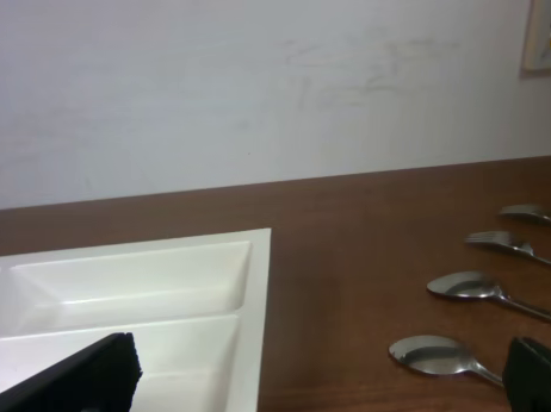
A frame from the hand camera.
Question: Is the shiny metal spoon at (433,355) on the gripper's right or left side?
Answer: right

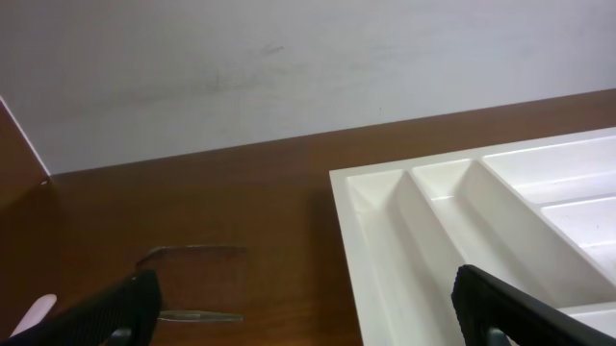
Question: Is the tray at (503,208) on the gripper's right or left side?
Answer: right

